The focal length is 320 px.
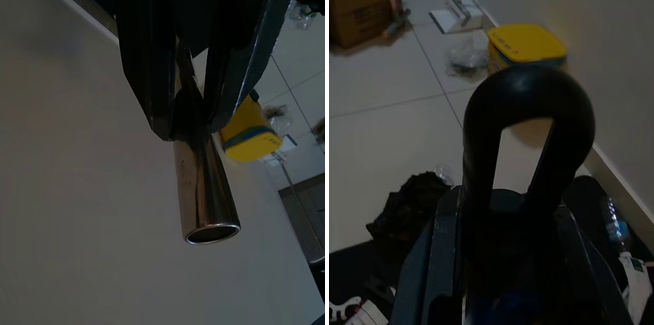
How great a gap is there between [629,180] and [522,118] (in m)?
0.89

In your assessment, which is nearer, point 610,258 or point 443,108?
point 610,258

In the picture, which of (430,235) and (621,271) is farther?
(621,271)

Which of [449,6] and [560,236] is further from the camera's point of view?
[449,6]

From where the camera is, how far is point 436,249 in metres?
0.07

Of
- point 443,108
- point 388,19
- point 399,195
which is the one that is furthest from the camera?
point 388,19

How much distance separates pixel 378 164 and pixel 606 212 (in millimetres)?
672

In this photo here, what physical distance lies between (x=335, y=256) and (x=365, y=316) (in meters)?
0.18

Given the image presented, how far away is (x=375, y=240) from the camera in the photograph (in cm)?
77.1

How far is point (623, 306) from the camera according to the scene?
0.243ft

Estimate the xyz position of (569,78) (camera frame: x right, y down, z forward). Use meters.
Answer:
(0.017, -0.019, 0.071)

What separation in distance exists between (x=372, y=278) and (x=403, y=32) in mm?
1080

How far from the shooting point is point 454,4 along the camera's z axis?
143.2cm

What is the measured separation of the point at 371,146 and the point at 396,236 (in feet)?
1.20

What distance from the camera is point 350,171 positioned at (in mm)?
909

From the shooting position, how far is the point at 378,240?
76.4 centimetres

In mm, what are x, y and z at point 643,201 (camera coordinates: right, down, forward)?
(399, 102, 847)

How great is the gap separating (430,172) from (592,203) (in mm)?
473

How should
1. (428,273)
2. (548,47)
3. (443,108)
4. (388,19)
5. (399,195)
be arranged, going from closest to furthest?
1. (428,273)
2. (399,195)
3. (548,47)
4. (443,108)
5. (388,19)

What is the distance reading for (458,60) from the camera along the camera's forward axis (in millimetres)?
1188

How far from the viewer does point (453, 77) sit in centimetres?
121.8

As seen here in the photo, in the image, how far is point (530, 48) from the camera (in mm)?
920

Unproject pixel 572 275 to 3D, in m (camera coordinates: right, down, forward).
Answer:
(0.017, 0.024, 0.067)
